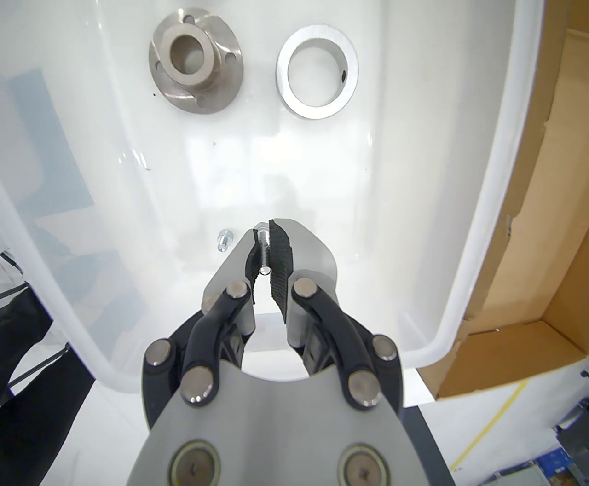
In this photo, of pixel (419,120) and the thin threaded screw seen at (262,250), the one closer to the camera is the thin threaded screw seen at (262,250).
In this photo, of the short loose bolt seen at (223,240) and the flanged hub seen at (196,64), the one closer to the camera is the flanged hub.
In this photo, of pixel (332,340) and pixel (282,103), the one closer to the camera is pixel (332,340).
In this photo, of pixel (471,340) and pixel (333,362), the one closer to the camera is pixel (333,362).
